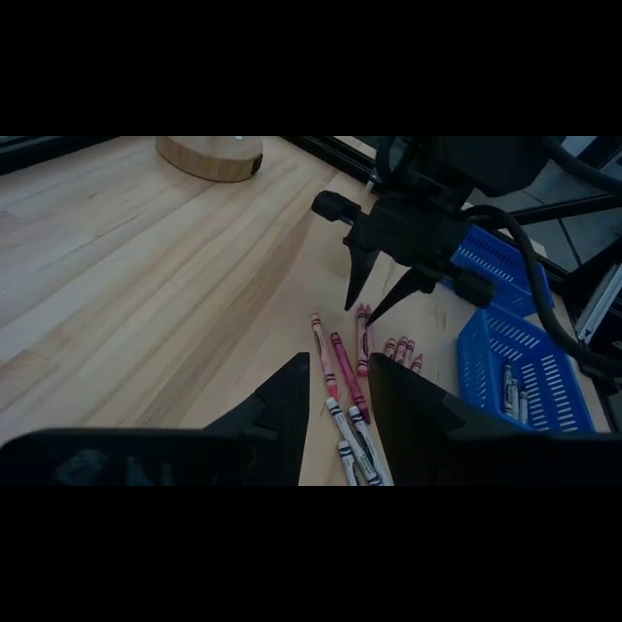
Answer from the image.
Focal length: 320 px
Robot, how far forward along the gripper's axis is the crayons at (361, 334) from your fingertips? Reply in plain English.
Estimated 20.8 centimetres.
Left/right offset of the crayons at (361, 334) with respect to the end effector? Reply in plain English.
4.0 centimetres right, roughly.
